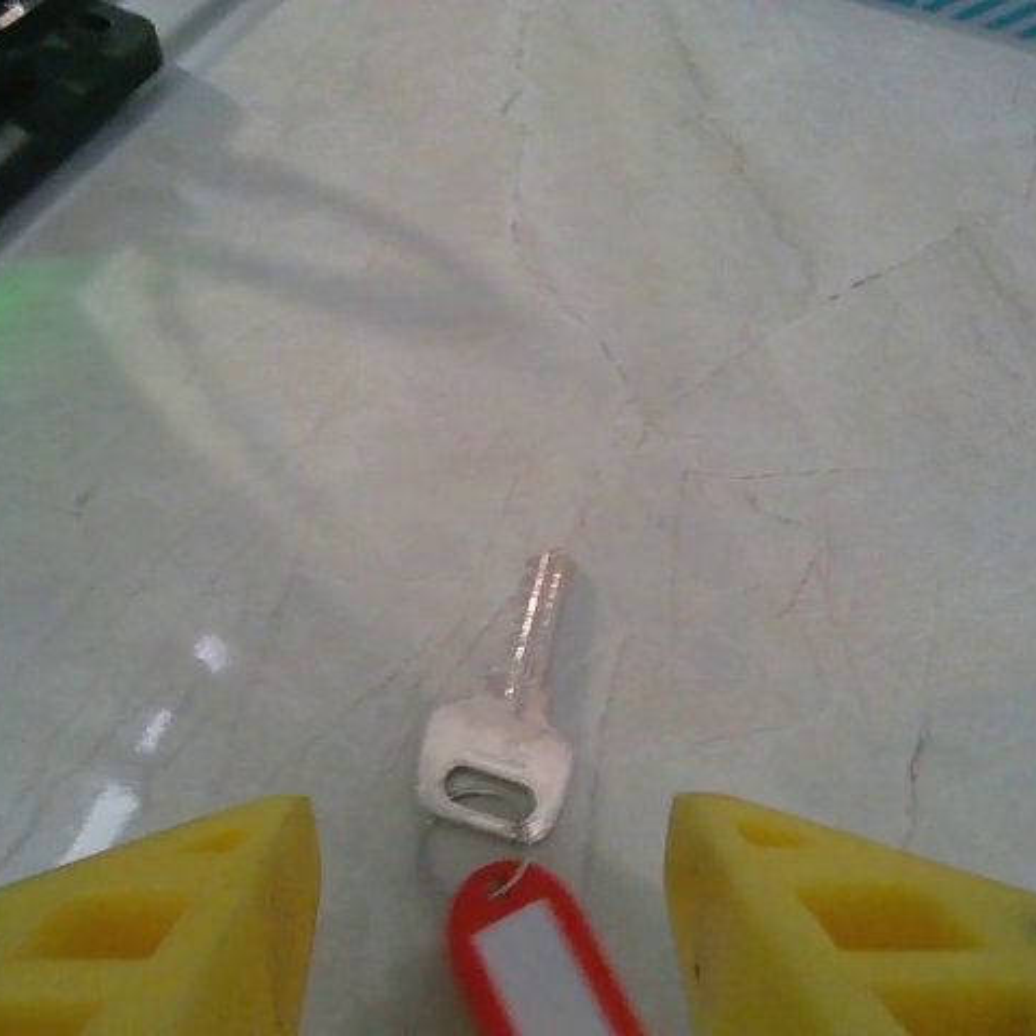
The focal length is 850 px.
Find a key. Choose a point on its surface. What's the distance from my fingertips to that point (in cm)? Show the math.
Where the fingertips would meet: at (491, 840), depth ≈ 9.3 cm
Key: at (501, 756), depth ≈ 13.8 cm
Forward = object depth − fingertip depth = 13.8 − 9.3 = 4.5 cm
Right of the fingertips ≈ 0.2 cm
Down from the fingertips ≈ 0.3 cm
Straight-line distance = √(forward² + right² + down²) = √(4.5² + 0.2² + 0.3²) = 4.5 cm
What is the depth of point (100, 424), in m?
0.168
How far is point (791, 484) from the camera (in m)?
0.170
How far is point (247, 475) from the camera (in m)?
0.164
